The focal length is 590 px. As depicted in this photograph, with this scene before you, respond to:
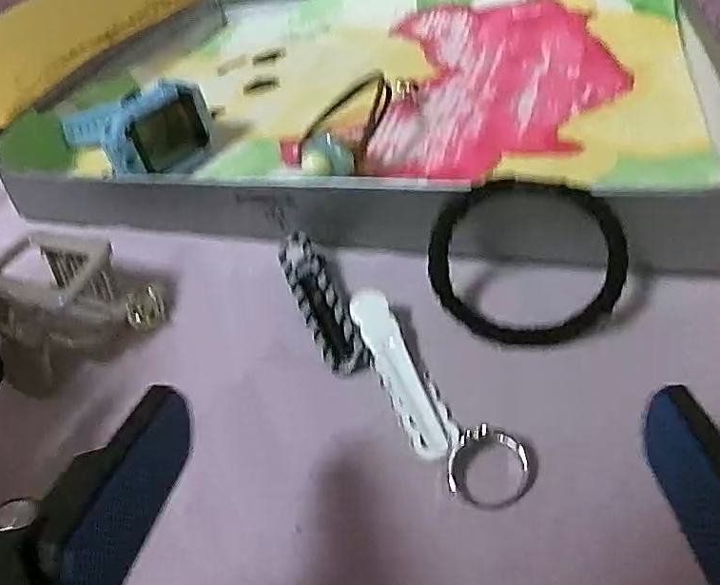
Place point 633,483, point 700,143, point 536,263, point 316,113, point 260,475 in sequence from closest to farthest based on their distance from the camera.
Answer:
point 633,483
point 260,475
point 536,263
point 700,143
point 316,113

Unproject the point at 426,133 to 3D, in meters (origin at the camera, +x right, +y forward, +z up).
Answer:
(0.029, 0.251, 0.070)

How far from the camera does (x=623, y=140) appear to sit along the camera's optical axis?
22.2 cm

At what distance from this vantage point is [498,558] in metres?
0.126

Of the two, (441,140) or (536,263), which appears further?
(441,140)

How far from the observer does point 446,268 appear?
0.170 m

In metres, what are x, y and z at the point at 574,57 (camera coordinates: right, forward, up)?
(0.116, 0.285, 0.127)

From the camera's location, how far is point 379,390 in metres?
0.168

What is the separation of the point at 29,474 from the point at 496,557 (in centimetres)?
14.6

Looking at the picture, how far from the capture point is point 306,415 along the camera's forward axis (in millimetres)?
166

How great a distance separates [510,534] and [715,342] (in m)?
0.084

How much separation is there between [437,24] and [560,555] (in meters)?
0.320

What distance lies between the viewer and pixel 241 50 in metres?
0.381

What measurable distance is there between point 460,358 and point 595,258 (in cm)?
5.4

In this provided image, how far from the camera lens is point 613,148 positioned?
0.716ft

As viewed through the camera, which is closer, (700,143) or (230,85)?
(700,143)

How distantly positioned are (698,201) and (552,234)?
4.6 cm

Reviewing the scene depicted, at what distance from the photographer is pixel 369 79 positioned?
0.306 metres

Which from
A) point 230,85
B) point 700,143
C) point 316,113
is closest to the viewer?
point 700,143

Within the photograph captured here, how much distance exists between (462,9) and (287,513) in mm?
319

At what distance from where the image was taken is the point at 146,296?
0.674 feet

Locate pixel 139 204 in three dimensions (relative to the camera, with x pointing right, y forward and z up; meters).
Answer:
(-0.092, 0.228, 0.035)
